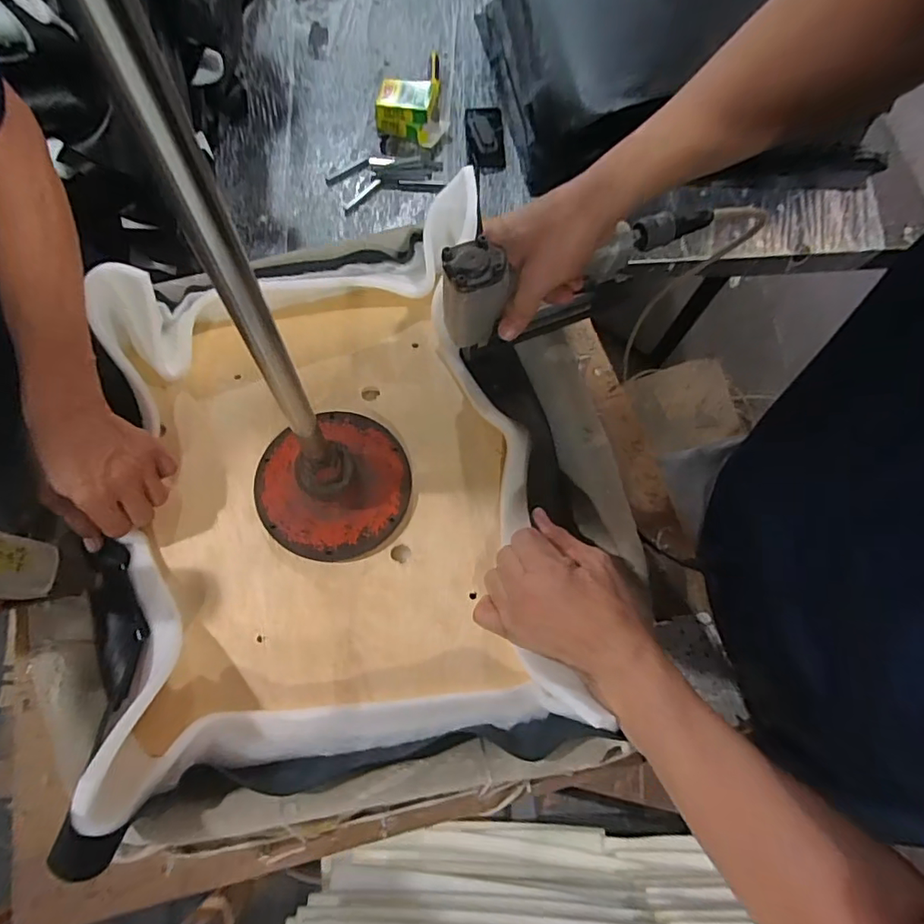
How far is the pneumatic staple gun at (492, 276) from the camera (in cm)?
49.1
